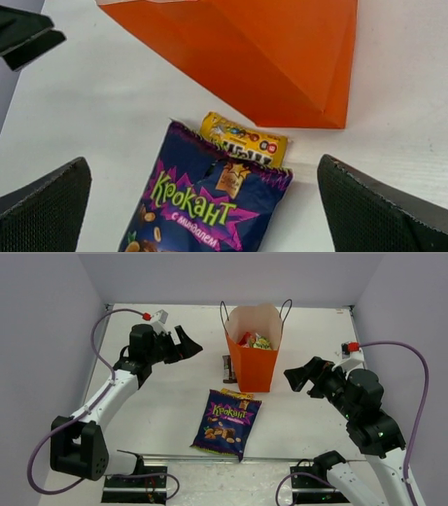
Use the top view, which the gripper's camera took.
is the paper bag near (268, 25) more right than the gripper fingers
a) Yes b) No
a
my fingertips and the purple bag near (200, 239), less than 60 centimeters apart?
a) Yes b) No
a
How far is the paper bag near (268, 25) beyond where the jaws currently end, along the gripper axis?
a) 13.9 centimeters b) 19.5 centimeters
a
